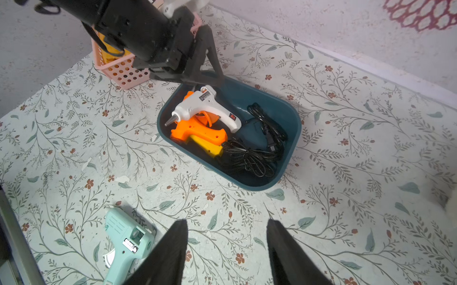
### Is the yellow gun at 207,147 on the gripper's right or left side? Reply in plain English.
Looks like left.

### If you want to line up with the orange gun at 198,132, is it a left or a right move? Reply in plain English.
Left, no doubt.

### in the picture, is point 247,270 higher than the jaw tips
No.

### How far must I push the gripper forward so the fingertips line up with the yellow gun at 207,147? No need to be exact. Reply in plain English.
Close to 8 inches.

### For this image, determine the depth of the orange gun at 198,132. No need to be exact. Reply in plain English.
It's 12 inches away.

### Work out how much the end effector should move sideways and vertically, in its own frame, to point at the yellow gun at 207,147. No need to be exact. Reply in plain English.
Shift 2 inches to the left and 3 inches down.

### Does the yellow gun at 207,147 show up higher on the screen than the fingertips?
Yes.

